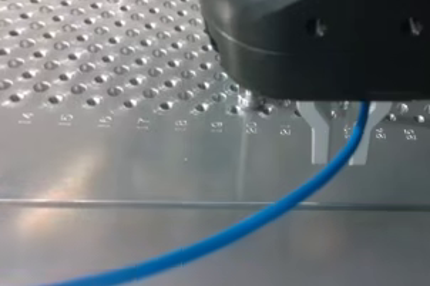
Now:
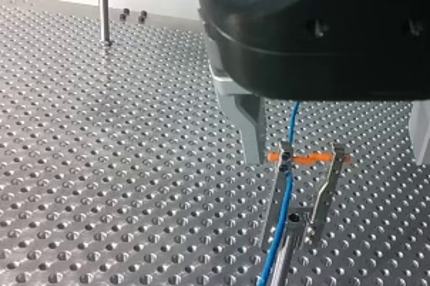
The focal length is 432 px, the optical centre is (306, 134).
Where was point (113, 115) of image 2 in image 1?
out of view
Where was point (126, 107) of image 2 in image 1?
out of view
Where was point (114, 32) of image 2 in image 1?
out of view
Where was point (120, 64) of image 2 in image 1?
out of view
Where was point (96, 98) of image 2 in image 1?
out of view
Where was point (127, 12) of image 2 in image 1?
out of view
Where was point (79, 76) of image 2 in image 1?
out of view
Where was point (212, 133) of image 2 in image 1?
out of view
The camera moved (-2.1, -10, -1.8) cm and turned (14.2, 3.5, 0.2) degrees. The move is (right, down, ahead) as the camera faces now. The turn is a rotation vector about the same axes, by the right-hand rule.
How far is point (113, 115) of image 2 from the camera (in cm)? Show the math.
Match in image 1: out of view, so can't triangulate
Depth ≈ 48.1 cm
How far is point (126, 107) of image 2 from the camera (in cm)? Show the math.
Match in image 1: out of view, so can't triangulate
Depth ≈ 50.2 cm
